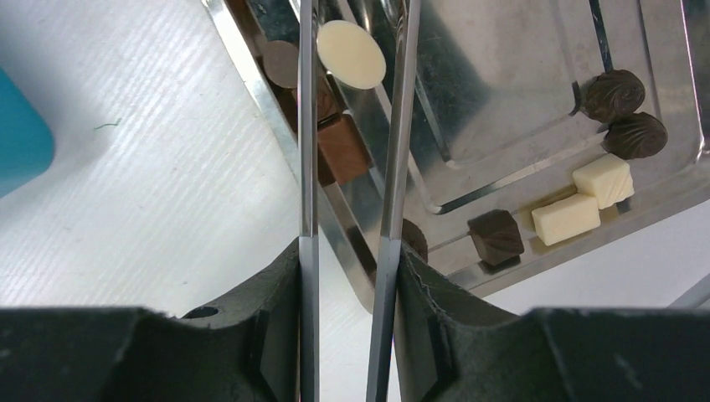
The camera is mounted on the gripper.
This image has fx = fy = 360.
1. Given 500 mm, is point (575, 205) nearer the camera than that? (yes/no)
Yes
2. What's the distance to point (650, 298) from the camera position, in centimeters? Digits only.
26.1
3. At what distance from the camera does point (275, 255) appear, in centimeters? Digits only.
23.5
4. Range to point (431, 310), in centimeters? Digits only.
7.5
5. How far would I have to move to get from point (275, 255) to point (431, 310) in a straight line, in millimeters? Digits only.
173
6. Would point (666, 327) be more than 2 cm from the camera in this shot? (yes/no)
Yes
